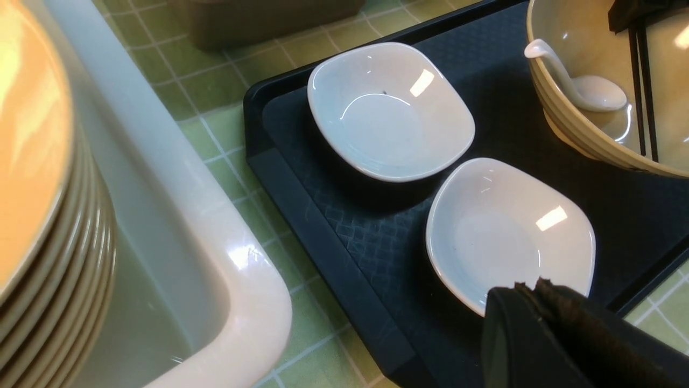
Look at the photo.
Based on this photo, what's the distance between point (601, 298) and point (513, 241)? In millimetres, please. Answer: Somewhere around 79 mm.
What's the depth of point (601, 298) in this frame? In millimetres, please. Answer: Depth: 373 mm.
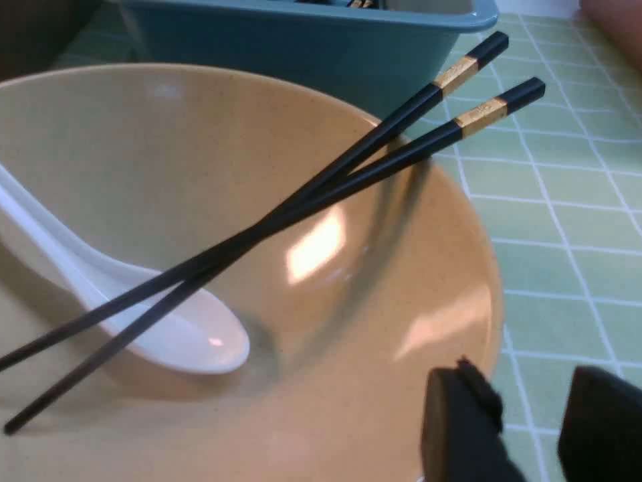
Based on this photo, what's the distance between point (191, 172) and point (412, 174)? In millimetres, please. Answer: Somewhere around 97 mm.
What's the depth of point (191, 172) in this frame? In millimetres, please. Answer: Depth: 257 mm.
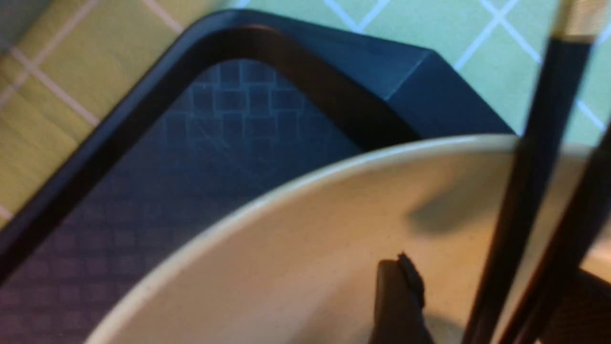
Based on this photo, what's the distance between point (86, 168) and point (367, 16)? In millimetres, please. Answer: Somewhere around 125 mm.
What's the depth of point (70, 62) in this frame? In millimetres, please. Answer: Depth: 166 mm.
